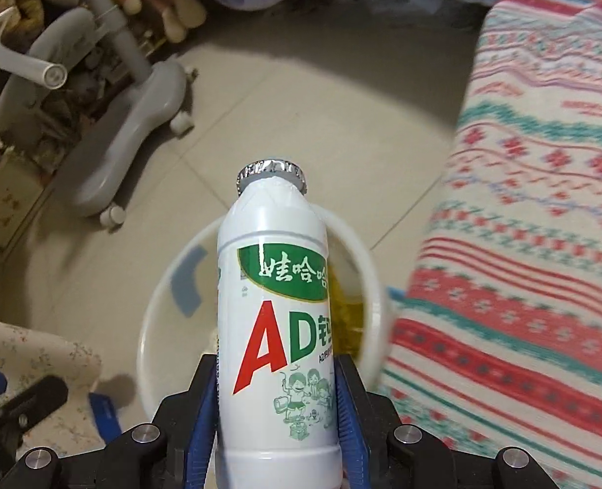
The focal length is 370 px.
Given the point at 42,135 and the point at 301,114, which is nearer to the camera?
the point at 301,114

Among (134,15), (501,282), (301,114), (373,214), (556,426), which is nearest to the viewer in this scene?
(556,426)

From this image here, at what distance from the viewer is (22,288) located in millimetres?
1159

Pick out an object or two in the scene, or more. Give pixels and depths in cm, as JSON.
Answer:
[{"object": "white AD milk bottle", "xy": [276, 328], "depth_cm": 8.3}, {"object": "bin", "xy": [158, 328], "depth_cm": 26.7}]

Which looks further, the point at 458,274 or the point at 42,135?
the point at 42,135

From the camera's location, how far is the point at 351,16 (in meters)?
0.99

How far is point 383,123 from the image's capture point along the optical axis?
0.73 m

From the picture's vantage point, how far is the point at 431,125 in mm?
672

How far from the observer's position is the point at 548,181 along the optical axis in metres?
0.16

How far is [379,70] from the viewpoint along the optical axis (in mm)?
815

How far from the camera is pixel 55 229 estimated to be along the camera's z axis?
4.046 ft

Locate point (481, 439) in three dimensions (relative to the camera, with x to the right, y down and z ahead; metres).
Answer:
(0.075, 0.078, 0.121)

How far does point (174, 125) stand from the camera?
3.116 feet

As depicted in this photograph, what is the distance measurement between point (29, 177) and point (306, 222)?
1.57 meters

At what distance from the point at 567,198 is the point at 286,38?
1.18 m

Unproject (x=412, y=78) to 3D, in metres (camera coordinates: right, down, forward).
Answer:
(0.258, -0.380, 0.751)

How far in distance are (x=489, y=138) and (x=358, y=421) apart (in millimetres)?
186

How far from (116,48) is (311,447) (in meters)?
1.18
